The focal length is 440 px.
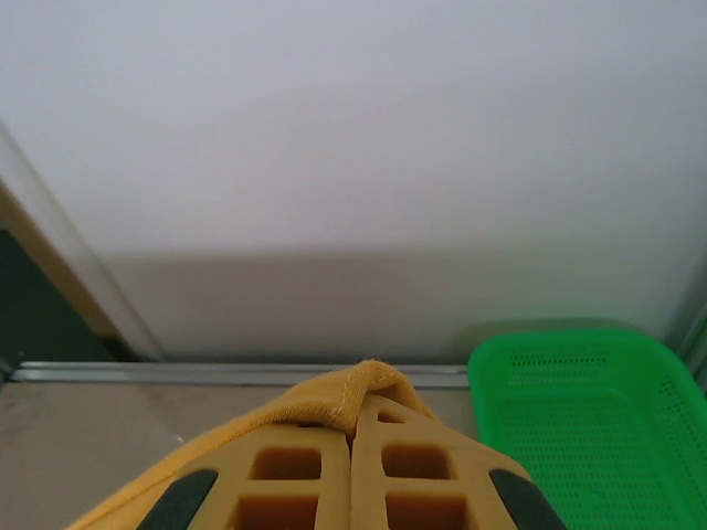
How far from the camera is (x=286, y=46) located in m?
0.46

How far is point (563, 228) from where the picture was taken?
1.847 ft

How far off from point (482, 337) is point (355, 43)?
1.628 feet

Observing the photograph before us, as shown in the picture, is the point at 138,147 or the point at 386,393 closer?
the point at 386,393

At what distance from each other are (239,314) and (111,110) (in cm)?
37.7

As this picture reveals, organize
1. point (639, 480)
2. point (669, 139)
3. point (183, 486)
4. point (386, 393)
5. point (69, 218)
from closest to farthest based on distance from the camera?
point (183, 486) < point (386, 393) < point (669, 139) < point (639, 480) < point (69, 218)

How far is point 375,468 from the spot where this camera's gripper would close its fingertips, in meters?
0.03

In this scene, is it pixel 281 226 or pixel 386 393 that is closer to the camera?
pixel 386 393

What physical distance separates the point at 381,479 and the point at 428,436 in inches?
0.59

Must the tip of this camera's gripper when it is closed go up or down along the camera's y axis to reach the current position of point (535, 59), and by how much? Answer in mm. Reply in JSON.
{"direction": "up", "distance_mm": 240}

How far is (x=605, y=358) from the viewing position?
1.996 feet

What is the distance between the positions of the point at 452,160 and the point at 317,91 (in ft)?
0.58

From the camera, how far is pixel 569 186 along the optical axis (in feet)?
1.71

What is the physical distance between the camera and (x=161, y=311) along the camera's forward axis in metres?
0.80

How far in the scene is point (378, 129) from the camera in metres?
0.51

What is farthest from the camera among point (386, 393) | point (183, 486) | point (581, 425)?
point (581, 425)

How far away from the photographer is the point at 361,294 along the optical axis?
691 millimetres

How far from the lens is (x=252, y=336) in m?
0.80

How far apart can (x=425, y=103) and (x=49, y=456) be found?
2.554 ft

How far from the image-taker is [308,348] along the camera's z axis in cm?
80.6

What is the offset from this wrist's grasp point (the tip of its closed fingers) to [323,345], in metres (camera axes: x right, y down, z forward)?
(-0.051, 0.117, 0.698)

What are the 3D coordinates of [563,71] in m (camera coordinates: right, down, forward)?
(0.217, -0.195, 0.440)

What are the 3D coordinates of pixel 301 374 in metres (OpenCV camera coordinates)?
(-0.085, 0.192, 0.744)

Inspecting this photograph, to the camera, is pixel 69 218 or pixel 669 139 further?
pixel 69 218

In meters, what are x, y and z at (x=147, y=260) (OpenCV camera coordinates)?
(-0.333, -0.004, 0.709)

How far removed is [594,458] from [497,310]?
232 mm

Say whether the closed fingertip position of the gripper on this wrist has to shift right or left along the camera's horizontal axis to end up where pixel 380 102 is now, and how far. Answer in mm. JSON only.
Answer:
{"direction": "right", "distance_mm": 32}
